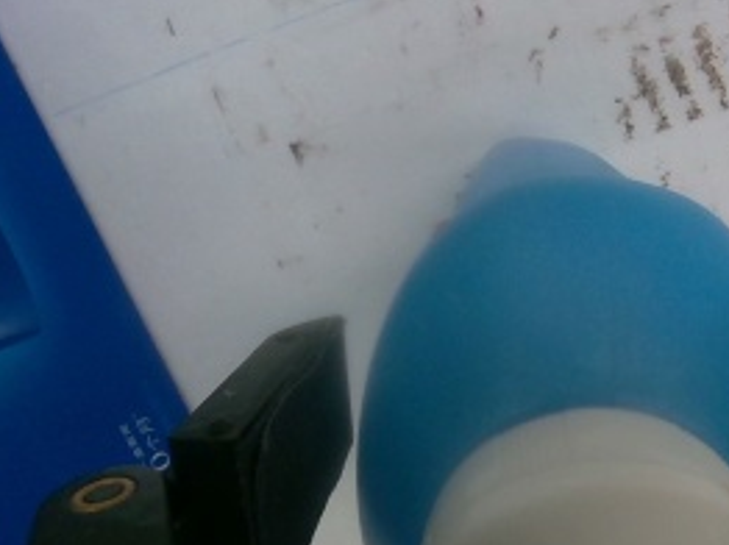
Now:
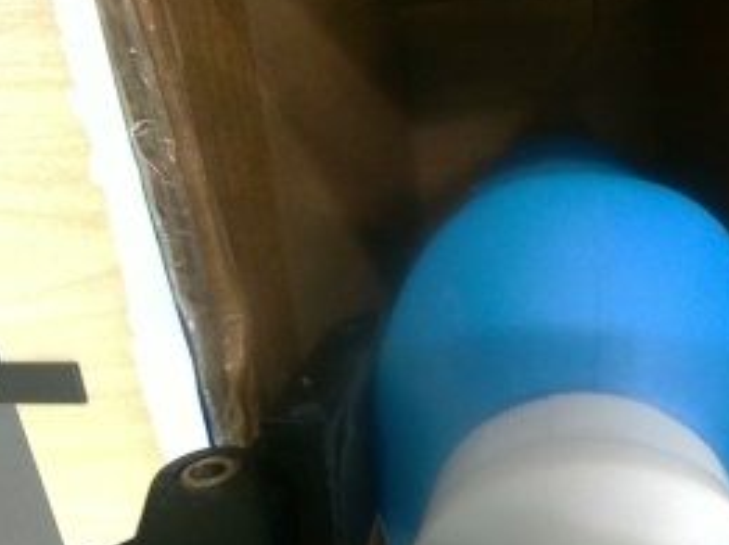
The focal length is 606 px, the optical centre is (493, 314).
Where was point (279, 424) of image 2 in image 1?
on the gripper
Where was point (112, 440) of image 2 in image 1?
out of view
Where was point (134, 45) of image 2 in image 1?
out of view
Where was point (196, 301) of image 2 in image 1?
out of view
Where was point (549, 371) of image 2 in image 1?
moved
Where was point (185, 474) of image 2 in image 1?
on the gripper
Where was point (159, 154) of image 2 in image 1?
out of view
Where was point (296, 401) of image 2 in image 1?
on the gripper
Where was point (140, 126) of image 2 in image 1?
out of view
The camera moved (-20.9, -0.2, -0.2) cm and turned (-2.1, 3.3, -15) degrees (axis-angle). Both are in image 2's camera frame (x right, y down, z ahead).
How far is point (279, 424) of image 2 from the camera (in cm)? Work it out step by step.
Match in image 1: it moves with the camera, so can't triangulate
Depth ~ 6.8 cm
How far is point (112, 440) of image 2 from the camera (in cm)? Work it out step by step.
Match in image 1: out of view, so can't triangulate
Depth ~ 29.3 cm
